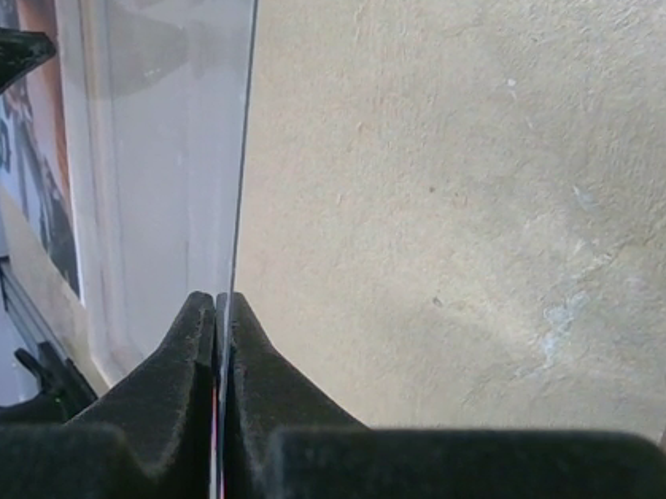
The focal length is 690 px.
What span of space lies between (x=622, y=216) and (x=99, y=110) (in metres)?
0.299

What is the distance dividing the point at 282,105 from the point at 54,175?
303 millimetres

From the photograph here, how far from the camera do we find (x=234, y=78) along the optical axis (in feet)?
0.793

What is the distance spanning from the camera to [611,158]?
0.139 metres

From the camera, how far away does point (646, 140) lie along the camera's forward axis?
13.3 centimetres

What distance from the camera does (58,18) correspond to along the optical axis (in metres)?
0.377

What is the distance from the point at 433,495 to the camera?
0.111 ft

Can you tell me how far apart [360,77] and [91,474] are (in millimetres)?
169

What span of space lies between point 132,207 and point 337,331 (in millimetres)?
174

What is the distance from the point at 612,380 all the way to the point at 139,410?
0.106 meters

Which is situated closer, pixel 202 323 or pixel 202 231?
pixel 202 323

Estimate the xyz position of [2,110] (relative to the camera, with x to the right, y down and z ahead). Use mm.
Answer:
(-287, -121, 560)

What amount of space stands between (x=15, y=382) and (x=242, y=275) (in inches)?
27.26

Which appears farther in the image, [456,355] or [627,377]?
[456,355]

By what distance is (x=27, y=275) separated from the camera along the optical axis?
65.2 centimetres

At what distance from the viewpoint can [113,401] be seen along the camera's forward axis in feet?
0.277

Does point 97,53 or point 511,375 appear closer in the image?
point 511,375

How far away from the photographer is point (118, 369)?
45.1cm

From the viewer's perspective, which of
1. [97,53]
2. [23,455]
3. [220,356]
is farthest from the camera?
[97,53]

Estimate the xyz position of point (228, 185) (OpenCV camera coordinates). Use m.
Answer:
(-0.041, -0.025, 0.265)

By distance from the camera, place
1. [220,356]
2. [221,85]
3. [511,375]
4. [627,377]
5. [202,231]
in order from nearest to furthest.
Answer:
[220,356]
[627,377]
[511,375]
[221,85]
[202,231]

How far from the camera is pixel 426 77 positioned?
17.1 cm

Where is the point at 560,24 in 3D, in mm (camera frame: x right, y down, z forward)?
(43, -43, 140)
